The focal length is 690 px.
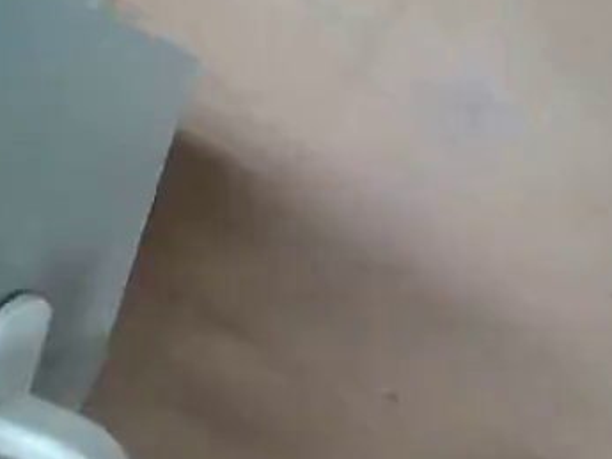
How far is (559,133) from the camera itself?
0.36 meters

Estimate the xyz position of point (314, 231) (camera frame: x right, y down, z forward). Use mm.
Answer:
(4, 2, 373)

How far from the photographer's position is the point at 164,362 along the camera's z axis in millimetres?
389

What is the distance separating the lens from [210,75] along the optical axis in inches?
14.35

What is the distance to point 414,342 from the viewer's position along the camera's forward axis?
1.241 ft

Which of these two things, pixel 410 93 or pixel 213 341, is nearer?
pixel 410 93

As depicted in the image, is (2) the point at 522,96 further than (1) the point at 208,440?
No

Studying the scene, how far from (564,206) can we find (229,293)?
0.600 feet

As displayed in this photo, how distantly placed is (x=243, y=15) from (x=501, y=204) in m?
0.16

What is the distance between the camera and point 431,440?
38.6 centimetres

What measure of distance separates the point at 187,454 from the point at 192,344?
70 mm

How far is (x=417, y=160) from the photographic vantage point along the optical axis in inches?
14.35

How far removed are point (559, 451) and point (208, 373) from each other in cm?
20.5

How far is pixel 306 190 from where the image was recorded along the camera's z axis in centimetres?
37.0

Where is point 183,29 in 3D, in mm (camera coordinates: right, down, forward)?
(-63, -102, 362)

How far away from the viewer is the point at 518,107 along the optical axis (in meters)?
0.36

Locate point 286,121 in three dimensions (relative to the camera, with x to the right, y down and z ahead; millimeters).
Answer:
(-11, -55, 366)

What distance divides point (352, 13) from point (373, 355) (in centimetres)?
17.9

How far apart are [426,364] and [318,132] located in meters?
0.14

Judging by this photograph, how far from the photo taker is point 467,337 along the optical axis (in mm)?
376
